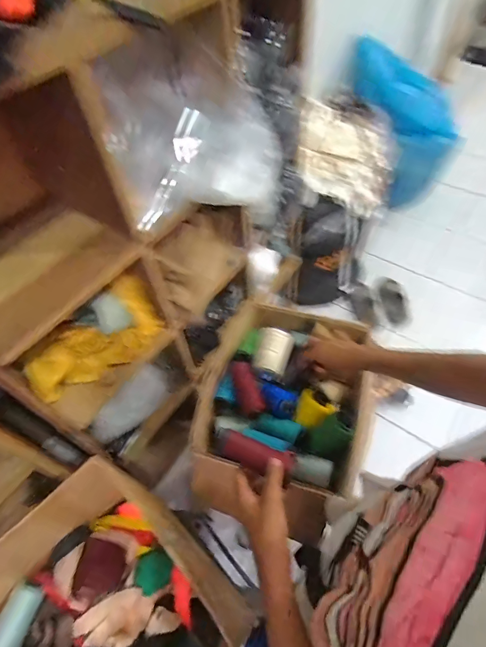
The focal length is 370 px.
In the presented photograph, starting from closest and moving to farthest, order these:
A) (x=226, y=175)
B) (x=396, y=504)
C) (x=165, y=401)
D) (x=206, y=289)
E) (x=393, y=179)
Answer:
(x=396, y=504)
(x=226, y=175)
(x=206, y=289)
(x=165, y=401)
(x=393, y=179)

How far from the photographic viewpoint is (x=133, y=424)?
113.8cm

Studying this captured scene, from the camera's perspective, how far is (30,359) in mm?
816

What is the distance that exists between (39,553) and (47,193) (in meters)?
0.660

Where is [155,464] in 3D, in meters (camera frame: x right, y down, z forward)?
(-0.331, 0.534, 1.403)

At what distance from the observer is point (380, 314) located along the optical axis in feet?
5.933

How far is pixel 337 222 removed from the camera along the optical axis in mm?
1531

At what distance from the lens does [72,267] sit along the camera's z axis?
2.509ft

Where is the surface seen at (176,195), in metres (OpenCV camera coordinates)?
(-0.136, -0.261, 0.757)

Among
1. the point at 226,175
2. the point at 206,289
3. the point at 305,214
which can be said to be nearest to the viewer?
the point at 226,175

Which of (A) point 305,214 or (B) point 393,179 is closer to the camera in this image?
(A) point 305,214

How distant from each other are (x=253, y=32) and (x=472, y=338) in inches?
70.51

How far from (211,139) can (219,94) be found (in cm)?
9.0

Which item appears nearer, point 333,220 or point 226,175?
point 226,175

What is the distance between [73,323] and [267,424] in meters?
0.523

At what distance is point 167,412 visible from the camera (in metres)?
1.218

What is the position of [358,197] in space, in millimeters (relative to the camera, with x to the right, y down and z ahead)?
(457, -501, 1473)

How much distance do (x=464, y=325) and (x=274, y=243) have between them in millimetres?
1196

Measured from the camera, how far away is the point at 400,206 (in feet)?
6.817

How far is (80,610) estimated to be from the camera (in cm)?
64.0

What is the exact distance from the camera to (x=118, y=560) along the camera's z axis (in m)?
0.702

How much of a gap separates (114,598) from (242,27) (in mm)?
1214
